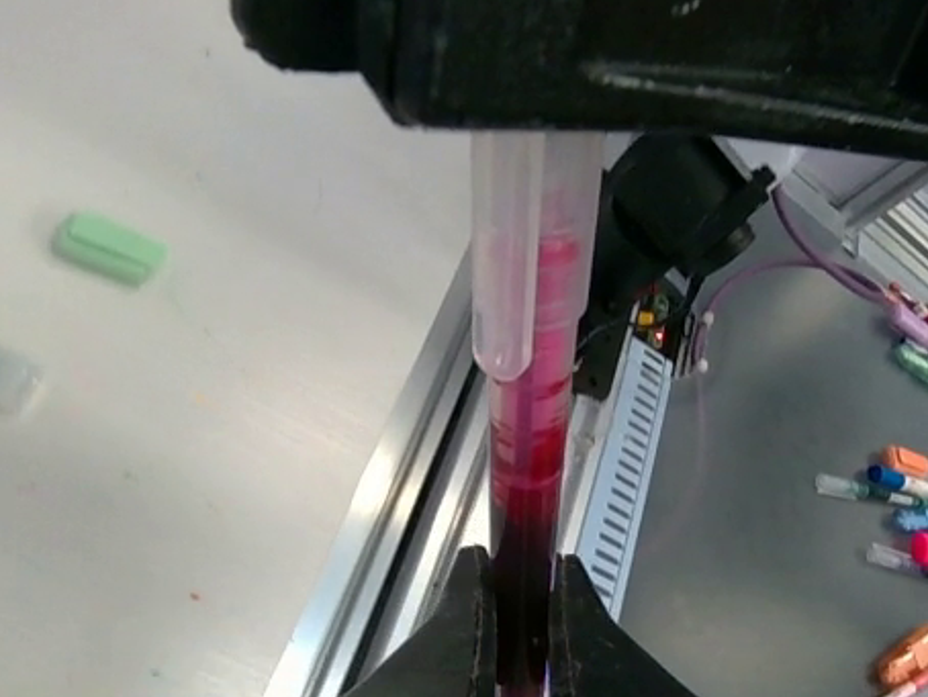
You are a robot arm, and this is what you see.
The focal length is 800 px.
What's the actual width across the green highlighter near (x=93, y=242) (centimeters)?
Somewhere near 2.4 cm.
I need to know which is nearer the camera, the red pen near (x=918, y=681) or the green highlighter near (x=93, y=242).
The green highlighter is closer.
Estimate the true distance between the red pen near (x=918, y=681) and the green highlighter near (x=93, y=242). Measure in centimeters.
Somewhere around 60.2 cm.
